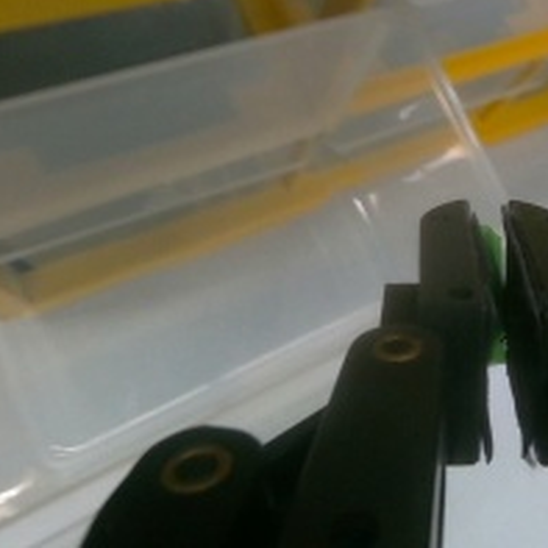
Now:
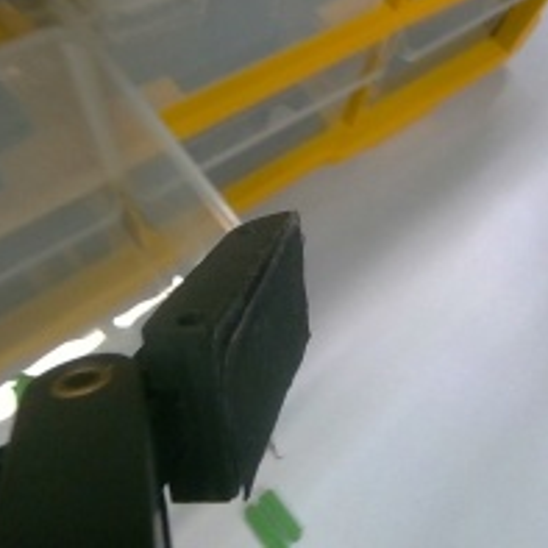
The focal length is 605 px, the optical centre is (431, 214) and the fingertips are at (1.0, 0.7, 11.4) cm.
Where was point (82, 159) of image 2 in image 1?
[304, 112]
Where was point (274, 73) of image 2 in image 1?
[462, 65]
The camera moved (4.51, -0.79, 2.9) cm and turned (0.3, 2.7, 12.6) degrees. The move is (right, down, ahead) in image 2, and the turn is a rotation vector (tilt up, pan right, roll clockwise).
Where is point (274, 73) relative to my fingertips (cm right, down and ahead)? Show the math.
Match in image 1: (462, 65)
Lens distortion: small
Corrected for the turn = (462, 65) rotated by (-0.3, -2.7, -12.6) degrees = (401, 68)
Parallax in x = 401 − 274 = 127 px
Pixels from centre = 401 − 431 = -30 px
Depth = (focal length × move right − pixels from centre × move ahead) ÷ parallax = (605 × 4.51 − (-30) × 2.9) ÷ 127 = (2728.55 − (-87)) ÷ 127 = 2815.55 ÷ 127 = 22.2 cm
Right of the camera = (x − centre x) × depth ÷ focal length = (274 − 431) × 22.2 ÷ 605 = -5.8 cm
Down from the camera = (y − centre y) × depth ÷ focal length = (73 − 214) × 22.2 ÷ 605 = -5.2 cm
Offset = (right, down, depth) − fingertips = (-5.8, -5.2, 22.2) − (1.0, 0.7, 11.4) = (-6.8, -5.9, 10.8) cm
Between the fingers? no
